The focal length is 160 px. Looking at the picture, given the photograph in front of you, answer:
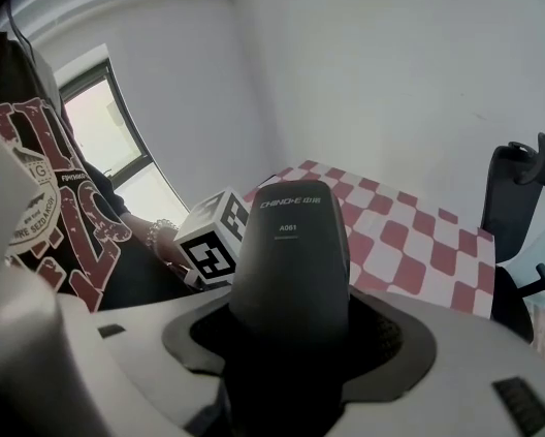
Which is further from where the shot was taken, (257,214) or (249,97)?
(249,97)

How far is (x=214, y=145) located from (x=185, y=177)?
0.376 meters

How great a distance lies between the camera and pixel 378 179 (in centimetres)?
94.3

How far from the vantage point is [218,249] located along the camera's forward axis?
0.500 ft

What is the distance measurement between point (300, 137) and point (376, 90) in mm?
720

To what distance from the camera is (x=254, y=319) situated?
6.9 centimetres

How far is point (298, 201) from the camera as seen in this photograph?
0.096 meters

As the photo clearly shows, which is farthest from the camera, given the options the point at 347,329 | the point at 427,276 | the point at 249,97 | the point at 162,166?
the point at 249,97

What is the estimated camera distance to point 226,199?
0.173 meters

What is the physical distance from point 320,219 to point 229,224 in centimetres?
10.1

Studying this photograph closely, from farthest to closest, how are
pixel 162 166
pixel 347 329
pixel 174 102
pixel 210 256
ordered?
pixel 162 166
pixel 174 102
pixel 210 256
pixel 347 329

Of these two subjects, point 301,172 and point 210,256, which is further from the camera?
point 301,172

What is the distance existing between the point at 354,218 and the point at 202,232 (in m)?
0.384

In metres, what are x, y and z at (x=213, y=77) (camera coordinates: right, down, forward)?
(-0.521, -1.116, 0.970)

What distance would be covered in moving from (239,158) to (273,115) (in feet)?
1.720

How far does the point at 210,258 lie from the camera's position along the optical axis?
0.526ft

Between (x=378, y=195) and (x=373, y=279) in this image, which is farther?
(x=378, y=195)

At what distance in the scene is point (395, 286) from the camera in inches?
9.85

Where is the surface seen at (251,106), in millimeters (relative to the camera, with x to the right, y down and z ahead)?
(-229, -1052, 1287)

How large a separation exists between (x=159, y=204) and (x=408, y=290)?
1.917 metres

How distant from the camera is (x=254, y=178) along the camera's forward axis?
170.3 centimetres

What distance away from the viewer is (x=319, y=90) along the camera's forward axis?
0.823 metres

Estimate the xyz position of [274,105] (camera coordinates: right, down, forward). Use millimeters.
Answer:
(-11, -983, 1180)
